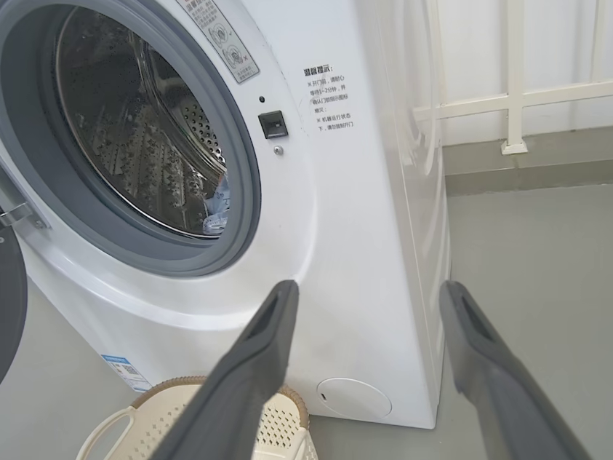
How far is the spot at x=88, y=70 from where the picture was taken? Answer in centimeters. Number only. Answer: 58.1
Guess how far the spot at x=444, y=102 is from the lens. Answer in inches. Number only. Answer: 37.7
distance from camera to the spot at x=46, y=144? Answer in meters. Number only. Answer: 0.485
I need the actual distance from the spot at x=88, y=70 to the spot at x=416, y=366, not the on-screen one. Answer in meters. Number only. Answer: 0.636
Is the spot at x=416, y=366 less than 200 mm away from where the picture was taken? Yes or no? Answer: No.
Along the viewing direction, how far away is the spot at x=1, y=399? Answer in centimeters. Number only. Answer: 83.9
